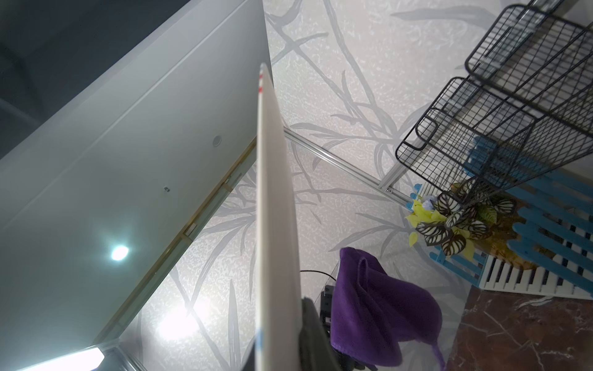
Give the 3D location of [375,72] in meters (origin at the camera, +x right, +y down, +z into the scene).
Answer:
(0.225, -0.280, 0.546)

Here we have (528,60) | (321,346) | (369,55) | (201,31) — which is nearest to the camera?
(321,346)

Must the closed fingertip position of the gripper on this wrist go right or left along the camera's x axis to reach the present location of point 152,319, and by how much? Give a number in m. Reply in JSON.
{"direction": "left", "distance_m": 0.516}

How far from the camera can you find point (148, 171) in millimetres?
1783

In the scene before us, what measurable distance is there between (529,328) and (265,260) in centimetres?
73.8

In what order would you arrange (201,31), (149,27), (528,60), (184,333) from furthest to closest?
(201,31) > (149,27) > (184,333) > (528,60)

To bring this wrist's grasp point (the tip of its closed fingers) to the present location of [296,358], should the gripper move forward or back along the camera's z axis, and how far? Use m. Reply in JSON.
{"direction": "back", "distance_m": 0.034}

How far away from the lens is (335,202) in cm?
89.7

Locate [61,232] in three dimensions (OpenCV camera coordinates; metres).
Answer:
(-1.581, 0.291, 1.439)

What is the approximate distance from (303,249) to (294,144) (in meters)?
0.46

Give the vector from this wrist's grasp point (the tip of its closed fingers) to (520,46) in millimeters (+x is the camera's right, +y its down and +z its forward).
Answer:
(361, -258, 235)

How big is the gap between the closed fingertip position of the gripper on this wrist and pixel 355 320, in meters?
0.24

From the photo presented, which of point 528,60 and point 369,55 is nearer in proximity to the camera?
point 528,60

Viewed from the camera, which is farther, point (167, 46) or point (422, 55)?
point (167, 46)

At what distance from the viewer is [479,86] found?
1.282 ft

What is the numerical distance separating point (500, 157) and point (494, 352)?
1.494 ft

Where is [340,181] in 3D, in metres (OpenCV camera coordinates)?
(0.226, -0.022, 0.927)

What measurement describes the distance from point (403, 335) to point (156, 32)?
1936 millimetres

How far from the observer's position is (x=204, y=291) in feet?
2.63

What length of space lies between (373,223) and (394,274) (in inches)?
7.39

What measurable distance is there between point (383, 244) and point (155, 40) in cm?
175.8

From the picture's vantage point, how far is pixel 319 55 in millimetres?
605

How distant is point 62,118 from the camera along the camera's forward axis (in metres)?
1.18

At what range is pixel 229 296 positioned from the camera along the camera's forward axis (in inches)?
31.27

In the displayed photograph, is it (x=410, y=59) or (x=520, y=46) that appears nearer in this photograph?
(x=520, y=46)

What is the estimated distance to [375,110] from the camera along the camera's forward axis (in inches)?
24.95

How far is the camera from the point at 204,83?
1.82 metres
